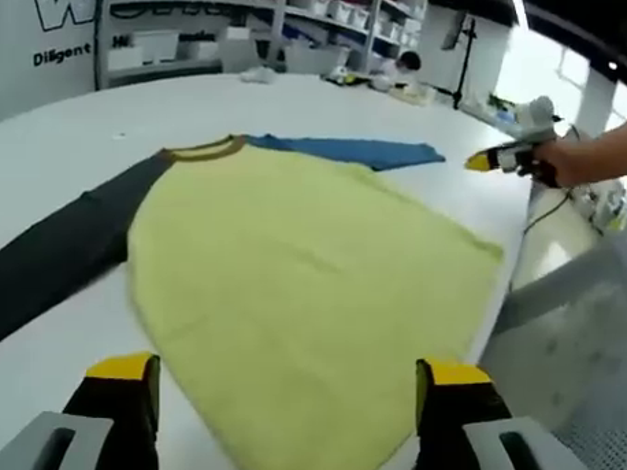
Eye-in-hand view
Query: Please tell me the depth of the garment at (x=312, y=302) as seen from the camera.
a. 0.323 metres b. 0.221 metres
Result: b
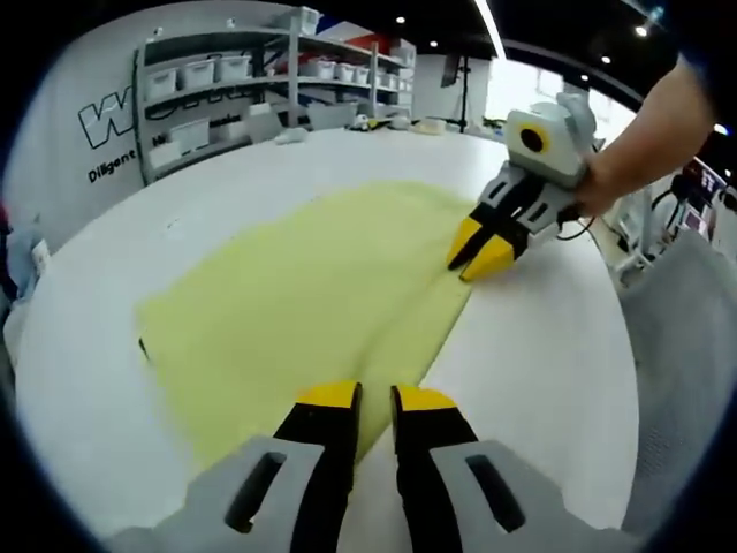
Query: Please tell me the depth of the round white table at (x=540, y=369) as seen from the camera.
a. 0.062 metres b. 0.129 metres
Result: b
